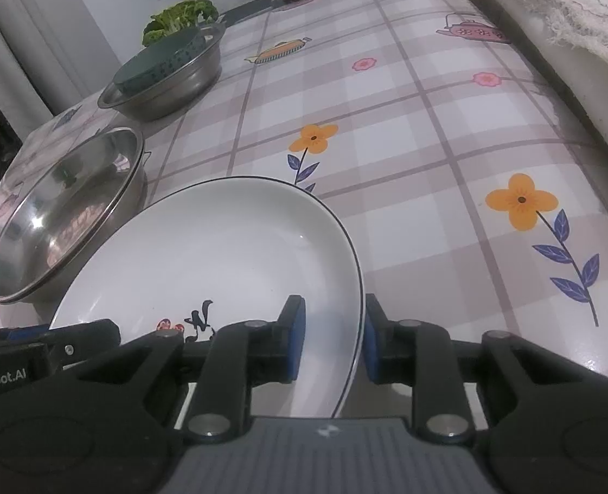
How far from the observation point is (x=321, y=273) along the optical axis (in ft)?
0.523

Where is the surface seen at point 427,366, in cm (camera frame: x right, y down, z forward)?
(2.5, 2.5, 7.7)

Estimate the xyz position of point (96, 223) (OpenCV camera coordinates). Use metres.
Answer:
(-0.137, -0.013, 0.242)

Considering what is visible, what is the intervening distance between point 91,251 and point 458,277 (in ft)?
0.746

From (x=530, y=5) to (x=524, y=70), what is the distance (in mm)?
67

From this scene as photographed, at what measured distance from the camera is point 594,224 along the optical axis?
0.155 m

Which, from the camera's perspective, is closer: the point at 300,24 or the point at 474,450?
the point at 474,450

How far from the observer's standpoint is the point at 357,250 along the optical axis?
0.652 ft

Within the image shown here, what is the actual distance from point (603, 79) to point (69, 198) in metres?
0.444

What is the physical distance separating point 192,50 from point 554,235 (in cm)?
36.9

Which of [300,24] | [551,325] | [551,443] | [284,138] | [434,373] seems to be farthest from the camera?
[300,24]

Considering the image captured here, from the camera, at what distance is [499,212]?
17.8cm

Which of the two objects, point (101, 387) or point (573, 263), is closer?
point (101, 387)

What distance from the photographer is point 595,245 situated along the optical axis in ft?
0.488

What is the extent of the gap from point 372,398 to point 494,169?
0.440ft

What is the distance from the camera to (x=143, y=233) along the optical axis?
205 millimetres

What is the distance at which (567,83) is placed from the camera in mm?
213

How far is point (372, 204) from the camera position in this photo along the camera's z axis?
0.214 m

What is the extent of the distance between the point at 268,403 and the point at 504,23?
1.260ft

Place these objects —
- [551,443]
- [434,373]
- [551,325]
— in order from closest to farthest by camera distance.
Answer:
[551,443]
[434,373]
[551,325]

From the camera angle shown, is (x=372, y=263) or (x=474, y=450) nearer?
(x=474, y=450)

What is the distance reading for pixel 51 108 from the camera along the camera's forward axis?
154.0 centimetres

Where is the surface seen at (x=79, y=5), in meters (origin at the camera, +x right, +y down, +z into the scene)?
(-1.044, -1.054, 1.380)
